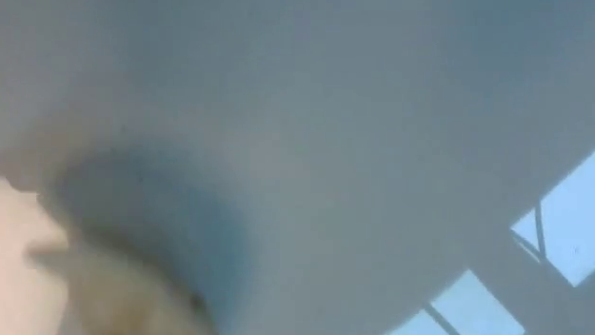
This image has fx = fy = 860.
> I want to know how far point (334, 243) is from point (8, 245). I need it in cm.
6.8 cm
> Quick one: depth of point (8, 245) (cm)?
17.0 cm
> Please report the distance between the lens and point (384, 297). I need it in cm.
19.4 cm
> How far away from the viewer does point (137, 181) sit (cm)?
17.2 cm
